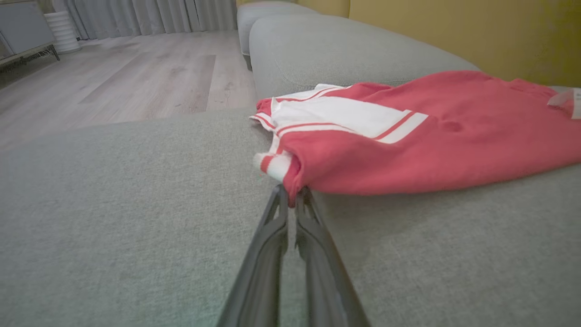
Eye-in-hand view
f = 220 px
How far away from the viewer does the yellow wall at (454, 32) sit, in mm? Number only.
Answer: 658
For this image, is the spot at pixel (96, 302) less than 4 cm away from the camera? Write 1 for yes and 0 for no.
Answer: 0
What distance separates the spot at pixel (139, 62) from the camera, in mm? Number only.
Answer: 1785
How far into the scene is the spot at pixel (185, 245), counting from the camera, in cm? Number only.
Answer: 12.4
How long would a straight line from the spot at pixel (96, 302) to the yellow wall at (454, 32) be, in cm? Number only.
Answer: 95.9
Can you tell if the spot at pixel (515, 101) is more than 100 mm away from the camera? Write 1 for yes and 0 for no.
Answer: 1
